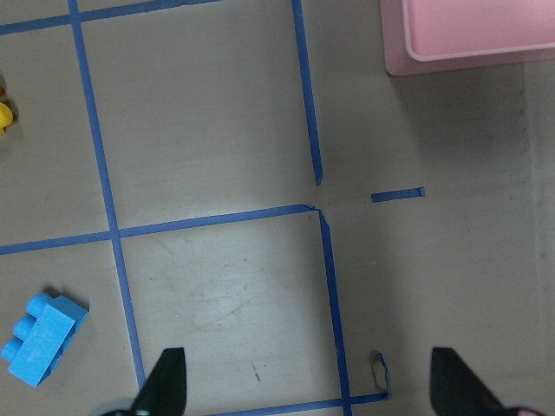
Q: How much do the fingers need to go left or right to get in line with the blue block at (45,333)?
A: Left: 27cm
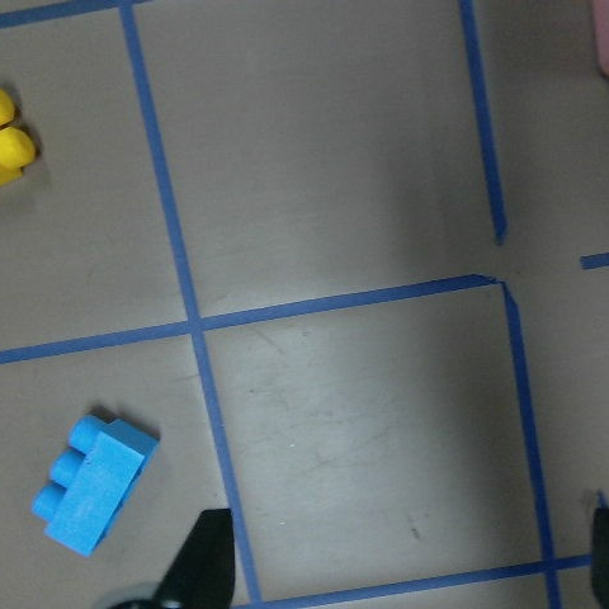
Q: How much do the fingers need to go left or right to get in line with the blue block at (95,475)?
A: Left: 22cm
